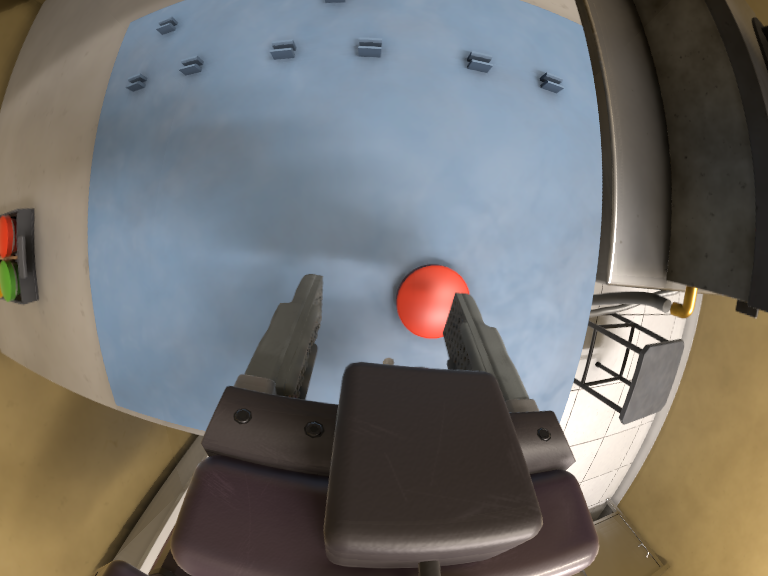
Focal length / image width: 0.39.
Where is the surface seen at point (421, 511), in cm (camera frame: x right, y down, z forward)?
(0.5, 2.9, 3.1)

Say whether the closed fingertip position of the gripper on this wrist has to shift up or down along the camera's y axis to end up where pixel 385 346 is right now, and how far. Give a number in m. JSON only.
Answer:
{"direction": "down", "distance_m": 0.032}

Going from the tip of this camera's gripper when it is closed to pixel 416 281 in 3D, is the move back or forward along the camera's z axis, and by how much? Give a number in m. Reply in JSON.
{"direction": "forward", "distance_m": 0.035}

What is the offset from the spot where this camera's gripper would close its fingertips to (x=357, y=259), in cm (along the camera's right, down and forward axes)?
(-1.9, -2.9, 4.0)

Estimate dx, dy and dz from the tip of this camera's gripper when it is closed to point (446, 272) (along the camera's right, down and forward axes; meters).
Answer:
(0.040, -0.020, 0.035)

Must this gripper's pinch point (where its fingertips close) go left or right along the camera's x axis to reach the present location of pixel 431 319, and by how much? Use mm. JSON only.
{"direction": "right", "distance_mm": 31}

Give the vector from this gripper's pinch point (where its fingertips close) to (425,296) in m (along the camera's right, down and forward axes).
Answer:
(0.026, -0.004, 0.037)

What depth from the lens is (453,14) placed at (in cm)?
16.3

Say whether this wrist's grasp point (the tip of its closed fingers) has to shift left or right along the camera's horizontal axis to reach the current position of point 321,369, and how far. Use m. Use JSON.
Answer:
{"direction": "left", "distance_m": 0.048}

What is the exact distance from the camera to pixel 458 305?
0.477 feet

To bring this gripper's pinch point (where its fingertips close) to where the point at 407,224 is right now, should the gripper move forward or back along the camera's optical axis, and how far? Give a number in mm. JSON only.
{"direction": "forward", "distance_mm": 37}

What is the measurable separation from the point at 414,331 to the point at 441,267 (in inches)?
1.84

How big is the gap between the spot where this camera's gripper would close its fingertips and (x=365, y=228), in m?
0.063

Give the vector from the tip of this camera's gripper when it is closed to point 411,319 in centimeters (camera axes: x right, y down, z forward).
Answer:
(1.7, 1.1, 4.0)

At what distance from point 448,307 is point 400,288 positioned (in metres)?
0.035

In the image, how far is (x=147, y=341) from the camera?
201 mm

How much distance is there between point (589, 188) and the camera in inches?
7.69

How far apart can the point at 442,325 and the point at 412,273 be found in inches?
1.64

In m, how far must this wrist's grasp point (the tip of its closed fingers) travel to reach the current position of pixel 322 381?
0.095

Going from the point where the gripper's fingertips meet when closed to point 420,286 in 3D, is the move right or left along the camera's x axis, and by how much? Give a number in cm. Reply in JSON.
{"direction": "right", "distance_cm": 2.3}
